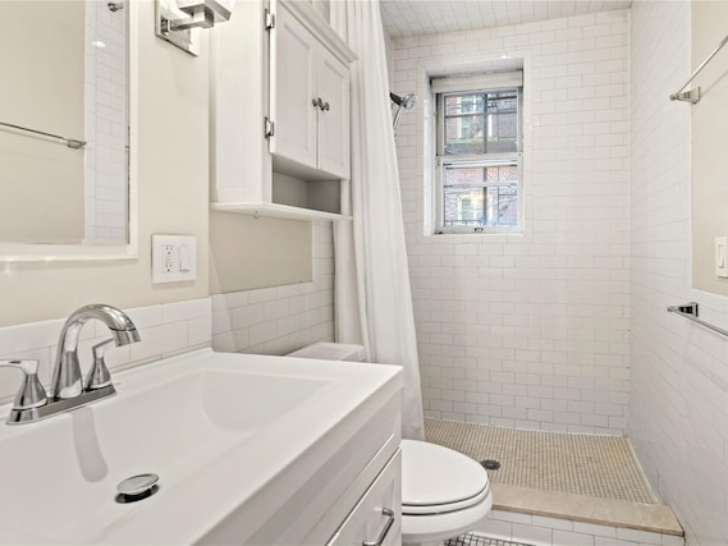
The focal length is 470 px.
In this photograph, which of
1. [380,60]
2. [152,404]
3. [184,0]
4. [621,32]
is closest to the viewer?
[152,404]

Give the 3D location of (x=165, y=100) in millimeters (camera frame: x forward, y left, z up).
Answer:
(1160, 481, 419)

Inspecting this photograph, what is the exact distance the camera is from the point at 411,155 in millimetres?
3054

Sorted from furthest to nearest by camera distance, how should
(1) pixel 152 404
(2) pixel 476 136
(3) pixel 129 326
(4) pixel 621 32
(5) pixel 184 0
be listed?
(2) pixel 476 136, (4) pixel 621 32, (5) pixel 184 0, (1) pixel 152 404, (3) pixel 129 326

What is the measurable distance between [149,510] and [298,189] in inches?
60.7

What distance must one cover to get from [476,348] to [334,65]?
6.34 feet

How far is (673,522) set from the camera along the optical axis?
1.81 metres

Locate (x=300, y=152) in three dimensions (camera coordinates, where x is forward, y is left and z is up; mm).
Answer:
(1530, 205, 387)

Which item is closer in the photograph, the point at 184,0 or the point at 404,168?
the point at 184,0

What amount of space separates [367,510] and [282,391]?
30cm

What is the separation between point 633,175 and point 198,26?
231 cm

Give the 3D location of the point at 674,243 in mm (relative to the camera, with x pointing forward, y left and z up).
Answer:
(1815, -1203, 114)

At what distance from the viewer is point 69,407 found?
81 cm

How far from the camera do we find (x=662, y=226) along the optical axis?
2.00 meters

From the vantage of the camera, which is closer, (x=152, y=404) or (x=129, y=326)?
(x=129, y=326)

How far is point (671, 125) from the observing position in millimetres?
1856

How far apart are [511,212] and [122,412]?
267 centimetres

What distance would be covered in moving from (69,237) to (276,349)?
3.02 feet

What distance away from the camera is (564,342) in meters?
2.82

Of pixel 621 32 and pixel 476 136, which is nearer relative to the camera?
pixel 621 32

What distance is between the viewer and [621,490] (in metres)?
2.15

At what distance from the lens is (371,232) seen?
203cm

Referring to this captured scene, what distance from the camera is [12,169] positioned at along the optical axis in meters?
0.86
